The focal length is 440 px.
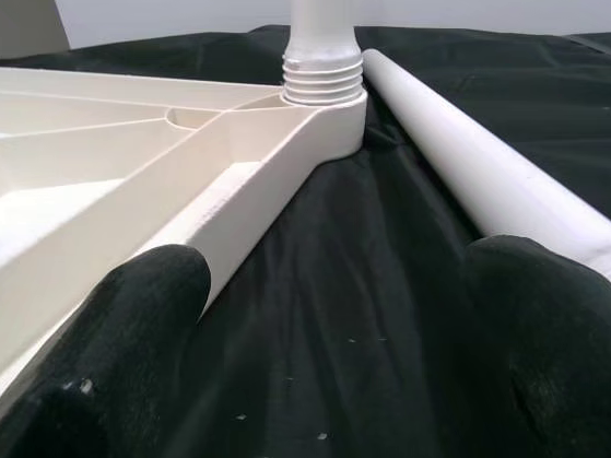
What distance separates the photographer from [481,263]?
9.6 centimetres

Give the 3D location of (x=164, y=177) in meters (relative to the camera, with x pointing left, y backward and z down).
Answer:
(0.058, -0.182, -0.021)

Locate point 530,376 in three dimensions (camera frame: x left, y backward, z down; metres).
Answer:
(-0.037, -0.075, 0.025)

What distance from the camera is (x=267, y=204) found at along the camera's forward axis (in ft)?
0.58

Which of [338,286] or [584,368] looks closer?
[584,368]

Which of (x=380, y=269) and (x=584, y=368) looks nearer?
(x=584, y=368)

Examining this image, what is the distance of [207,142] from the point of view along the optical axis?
0.21 meters

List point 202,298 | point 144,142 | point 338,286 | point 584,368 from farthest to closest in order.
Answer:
point 144,142 > point 338,286 > point 202,298 > point 584,368

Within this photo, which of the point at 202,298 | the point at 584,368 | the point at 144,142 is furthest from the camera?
the point at 144,142

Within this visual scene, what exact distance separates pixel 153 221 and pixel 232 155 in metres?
0.07

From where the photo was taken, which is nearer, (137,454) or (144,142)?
(137,454)

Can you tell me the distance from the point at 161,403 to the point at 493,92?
1.032ft

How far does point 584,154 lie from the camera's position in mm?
220

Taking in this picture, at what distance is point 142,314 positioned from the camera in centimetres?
6.9

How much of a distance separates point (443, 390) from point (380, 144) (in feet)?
0.53

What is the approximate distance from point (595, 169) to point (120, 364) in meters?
0.22

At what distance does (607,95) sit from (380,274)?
0.25 meters

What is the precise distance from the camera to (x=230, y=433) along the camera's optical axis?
10.6 centimetres

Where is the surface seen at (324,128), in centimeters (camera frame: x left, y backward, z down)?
(-0.9, -21.9, -5.0)

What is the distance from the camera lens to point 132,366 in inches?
2.49

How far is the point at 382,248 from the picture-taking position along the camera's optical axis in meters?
0.17

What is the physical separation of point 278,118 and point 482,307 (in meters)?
0.15

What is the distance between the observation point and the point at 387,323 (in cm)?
13.6
